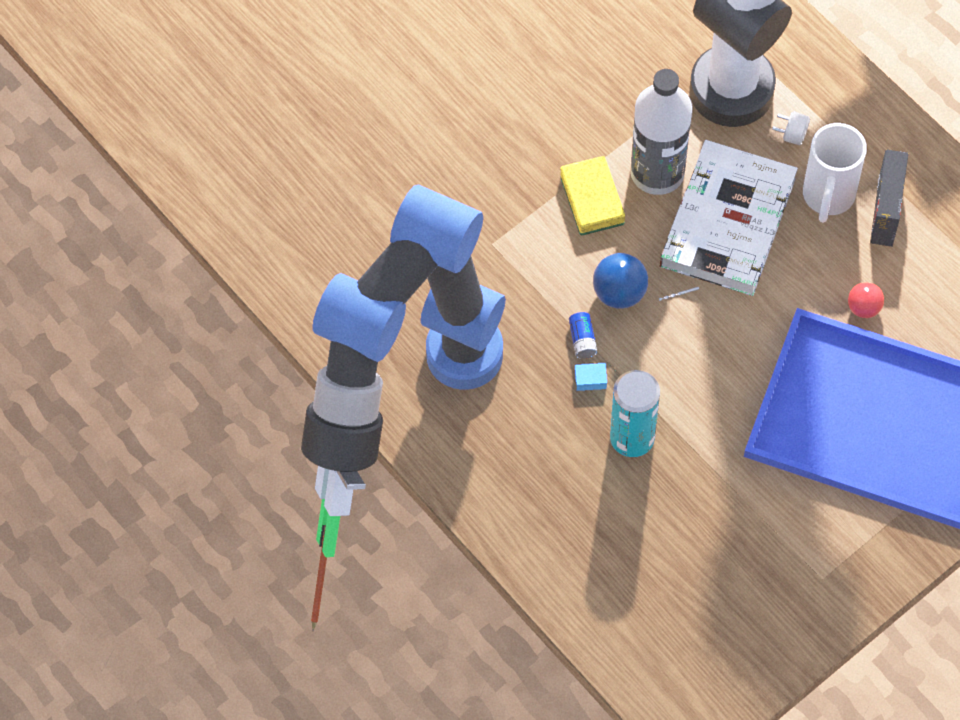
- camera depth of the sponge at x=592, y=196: 3.36 m.
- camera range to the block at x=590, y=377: 3.26 m.
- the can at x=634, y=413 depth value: 3.12 m.
